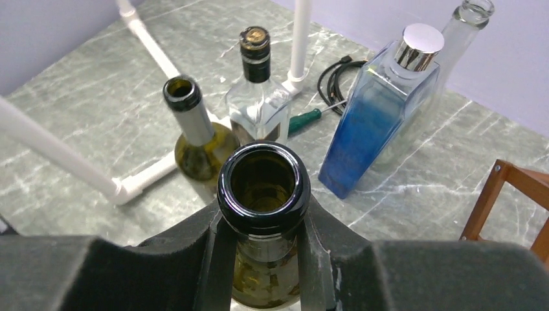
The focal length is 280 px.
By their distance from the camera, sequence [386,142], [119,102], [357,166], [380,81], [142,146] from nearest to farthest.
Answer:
[380,81] < [386,142] < [357,166] < [142,146] < [119,102]

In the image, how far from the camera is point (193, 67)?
0.605 m

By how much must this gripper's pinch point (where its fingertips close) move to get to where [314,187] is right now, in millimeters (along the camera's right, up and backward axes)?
(66, -40, -342)

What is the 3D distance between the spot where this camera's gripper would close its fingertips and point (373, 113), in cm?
17.5

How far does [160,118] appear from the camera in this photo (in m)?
0.546

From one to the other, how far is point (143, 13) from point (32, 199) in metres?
0.477

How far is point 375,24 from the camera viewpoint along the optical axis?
0.604 meters

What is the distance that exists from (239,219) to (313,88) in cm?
52.4

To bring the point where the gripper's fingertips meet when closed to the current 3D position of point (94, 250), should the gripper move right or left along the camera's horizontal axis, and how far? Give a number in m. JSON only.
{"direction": "left", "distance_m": 0.016}

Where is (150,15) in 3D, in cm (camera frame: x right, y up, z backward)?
(-31.3, 33.7, -67.5)

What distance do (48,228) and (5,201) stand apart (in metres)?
0.097

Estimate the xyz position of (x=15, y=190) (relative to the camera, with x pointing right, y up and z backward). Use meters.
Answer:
(-0.452, -0.063, -0.476)

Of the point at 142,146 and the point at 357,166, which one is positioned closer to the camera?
the point at 357,166

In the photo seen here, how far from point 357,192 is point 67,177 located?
0.508 m

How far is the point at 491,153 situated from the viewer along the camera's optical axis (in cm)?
53.1

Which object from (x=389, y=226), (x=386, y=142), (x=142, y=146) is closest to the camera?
(x=386, y=142)

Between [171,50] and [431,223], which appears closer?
[431,223]

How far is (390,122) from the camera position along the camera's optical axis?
272mm

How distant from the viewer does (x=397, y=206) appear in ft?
1.578

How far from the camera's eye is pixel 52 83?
57.9cm

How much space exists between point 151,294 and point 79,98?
0.658 meters

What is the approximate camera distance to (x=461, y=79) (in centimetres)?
57.5

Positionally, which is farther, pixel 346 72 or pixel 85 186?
pixel 346 72

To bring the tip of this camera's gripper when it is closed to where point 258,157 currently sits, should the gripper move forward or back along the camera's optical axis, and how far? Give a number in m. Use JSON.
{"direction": "back", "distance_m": 0.034}

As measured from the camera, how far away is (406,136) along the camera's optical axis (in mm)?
477

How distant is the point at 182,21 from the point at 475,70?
64.6cm

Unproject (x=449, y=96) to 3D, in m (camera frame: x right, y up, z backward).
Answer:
(0.359, 0.122, -0.589)
